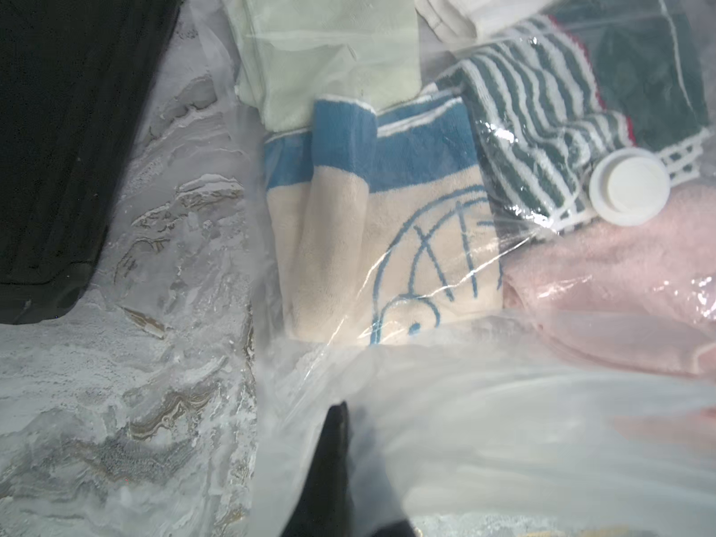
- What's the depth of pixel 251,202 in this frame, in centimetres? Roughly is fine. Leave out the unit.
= 29
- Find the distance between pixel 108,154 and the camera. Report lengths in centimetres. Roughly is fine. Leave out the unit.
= 26
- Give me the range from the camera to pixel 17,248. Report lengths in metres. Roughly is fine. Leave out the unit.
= 0.20
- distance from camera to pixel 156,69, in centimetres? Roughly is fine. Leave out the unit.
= 29
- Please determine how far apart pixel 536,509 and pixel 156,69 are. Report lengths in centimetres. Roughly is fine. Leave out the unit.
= 51
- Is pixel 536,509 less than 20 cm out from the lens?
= no
